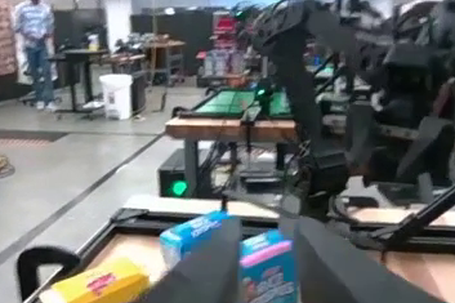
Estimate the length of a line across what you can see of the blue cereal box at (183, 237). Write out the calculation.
Actual span ≈ 7.5 cm
Endpoints: (163, 253), (218, 210)
Span in the image = √((218 - 163)² + (253 - 210)²) = 70 px
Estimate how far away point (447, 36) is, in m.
0.441
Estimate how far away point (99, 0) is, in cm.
530.8
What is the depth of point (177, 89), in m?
5.818
